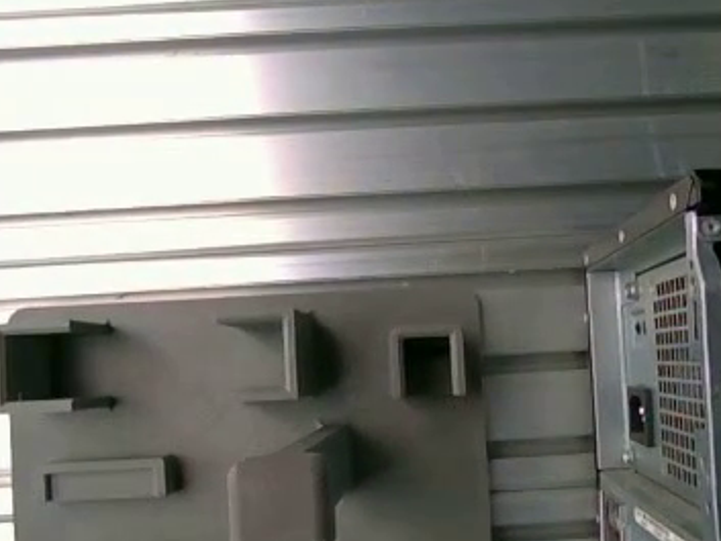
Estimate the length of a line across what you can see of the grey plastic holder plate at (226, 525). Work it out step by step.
Actual span ≈ 21.7 cm
Opposite edges: (17, 538), (490, 509)
Span in pixels = √((490 − 17)² + (538 − 509)²) = 474 px
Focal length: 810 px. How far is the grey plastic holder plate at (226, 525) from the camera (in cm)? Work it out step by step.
Depth = focal length × actual span / span in pixels = 810 × 21.7 / 474 = 37.1 cm
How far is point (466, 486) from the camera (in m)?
0.375
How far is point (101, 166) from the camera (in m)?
0.381
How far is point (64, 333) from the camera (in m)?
0.369
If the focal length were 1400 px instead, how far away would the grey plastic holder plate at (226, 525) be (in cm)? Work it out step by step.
Depth = focal length × actual span / span in pixels = 1400 × 21.7 / 474 = 64.1 cm
